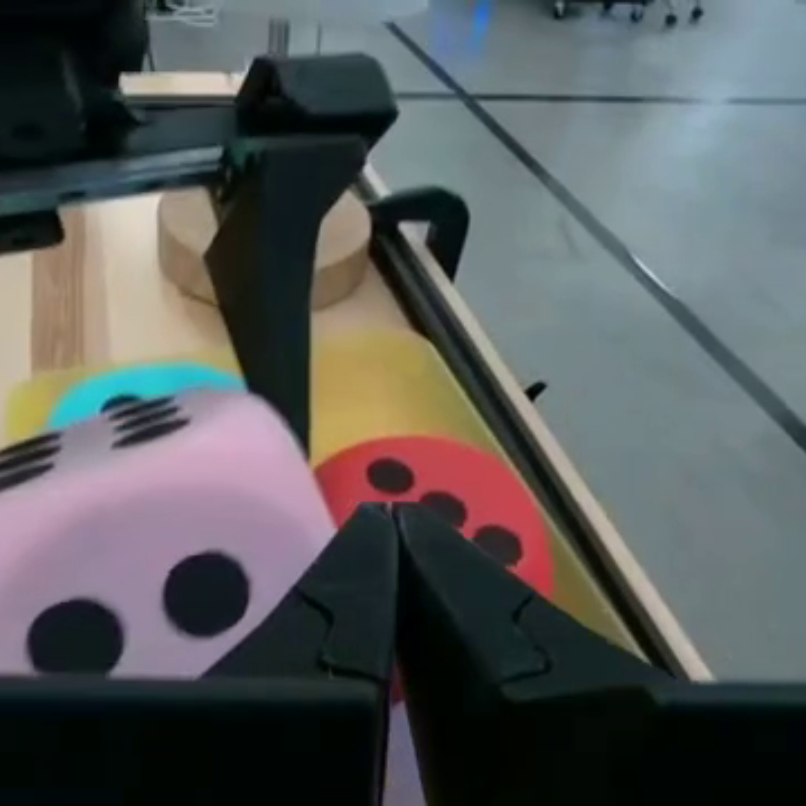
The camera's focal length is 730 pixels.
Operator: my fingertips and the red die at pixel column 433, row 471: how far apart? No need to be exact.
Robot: 0.16 meters
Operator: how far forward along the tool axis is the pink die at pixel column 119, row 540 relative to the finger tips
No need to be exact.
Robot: 0.02 meters
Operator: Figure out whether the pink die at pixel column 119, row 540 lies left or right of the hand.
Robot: left
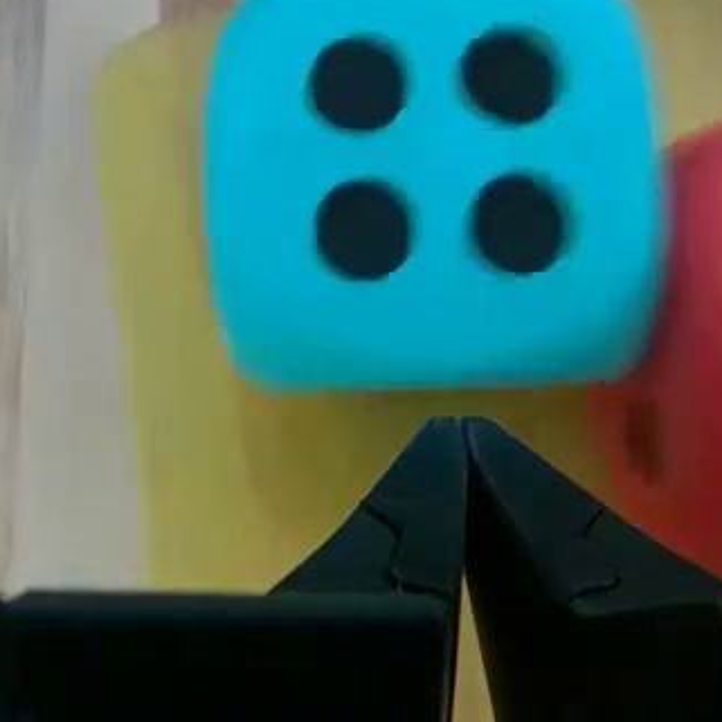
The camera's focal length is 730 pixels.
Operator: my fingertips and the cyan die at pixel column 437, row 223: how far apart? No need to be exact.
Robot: 0.04 meters
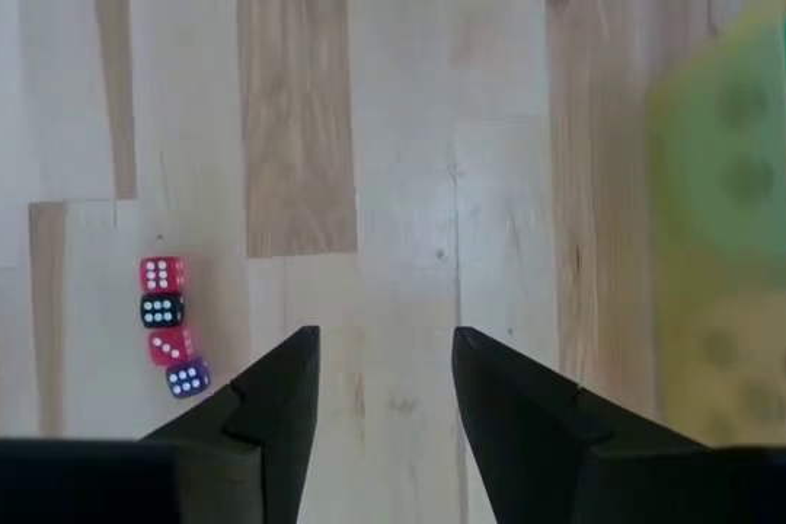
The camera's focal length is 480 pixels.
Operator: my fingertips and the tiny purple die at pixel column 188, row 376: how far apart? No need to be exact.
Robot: 0.11 meters
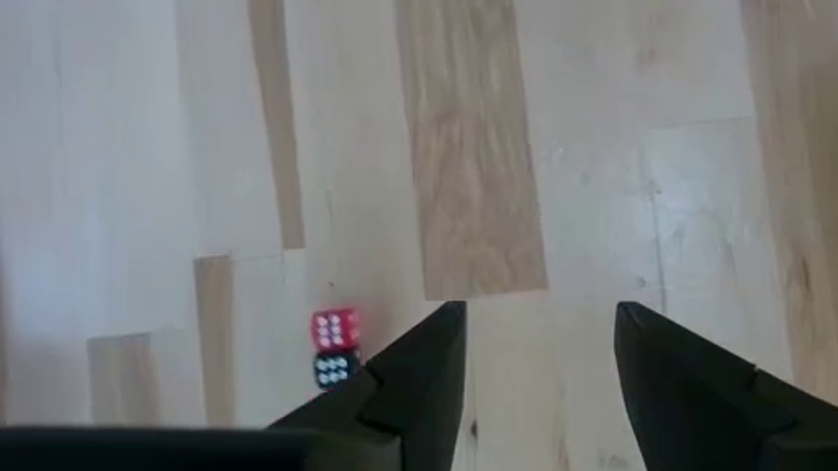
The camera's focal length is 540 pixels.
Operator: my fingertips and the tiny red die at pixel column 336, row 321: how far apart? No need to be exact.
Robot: 0.11 meters
